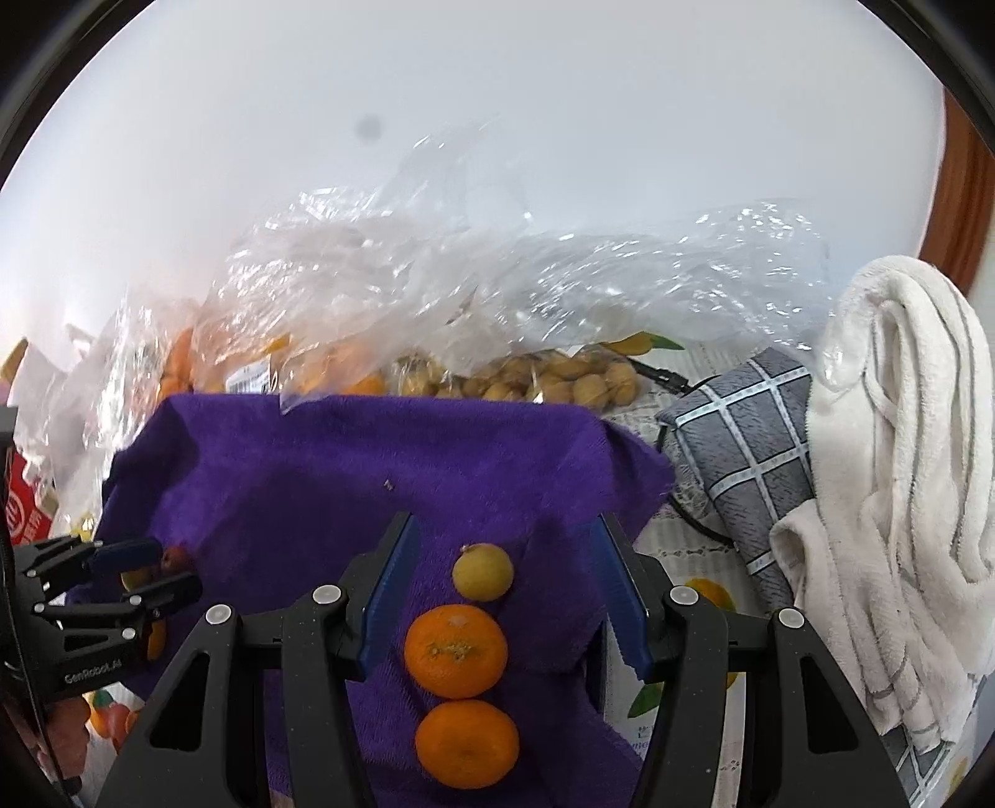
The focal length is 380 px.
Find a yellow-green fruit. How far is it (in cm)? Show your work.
Pixel: (482, 571)
Edges: (451, 573), (514, 573)
Size in pixels = 514 - 451 = 63 px
Real size ~ 2.7 cm
Distance = focal length * real size / size in pixels = 380 * 2.7 / 63 = 16.3 cm
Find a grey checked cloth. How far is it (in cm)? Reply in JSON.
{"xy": [746, 460], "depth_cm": 16.7}
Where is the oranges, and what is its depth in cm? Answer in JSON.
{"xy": [455, 650], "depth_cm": 12.2}
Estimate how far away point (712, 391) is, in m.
0.195
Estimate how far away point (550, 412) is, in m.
0.196
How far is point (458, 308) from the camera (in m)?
0.205
